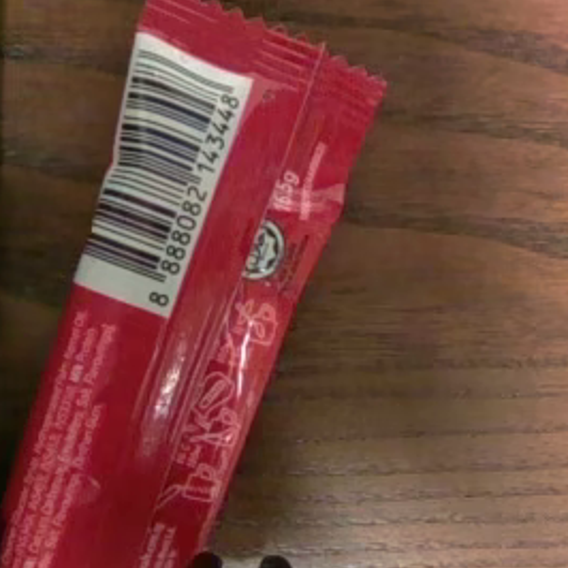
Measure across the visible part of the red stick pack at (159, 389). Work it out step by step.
Real span ≈ 2.8 cm
Edges: (54, 352), (248, 421)
Span in pixels = √((248 − 54)² + (421 − 352)²) = 206 px
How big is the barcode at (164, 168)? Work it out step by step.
Real span ≈ 3.2 cm
Edges: (129, 301), (194, 58)
Span in pixels = √((194 − 129)² + (301 − 58)²) = 252 px
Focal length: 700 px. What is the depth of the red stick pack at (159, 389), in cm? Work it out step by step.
Depth = focal length × real span ÷ span in pixels = 700 × 2.8 ÷ 206 = 9.5 cm
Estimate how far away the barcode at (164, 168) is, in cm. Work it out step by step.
Depth = focal length × real span ÷ span in pixels = 700 × 3.2 ÷ 252 = 8.9 cm
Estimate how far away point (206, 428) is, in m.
0.094
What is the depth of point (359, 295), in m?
0.102
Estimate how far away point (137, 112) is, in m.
0.087
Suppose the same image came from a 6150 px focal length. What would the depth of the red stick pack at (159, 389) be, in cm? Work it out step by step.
Depth = focal length × real span ÷ span in pixels = 6150 × 2.8 ÷ 206 = 83.6 cm
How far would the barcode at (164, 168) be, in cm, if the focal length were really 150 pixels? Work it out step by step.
Depth = focal length × real span ÷ span in pixels = 150 × 3.2 ÷ 252 = 1.9 cm
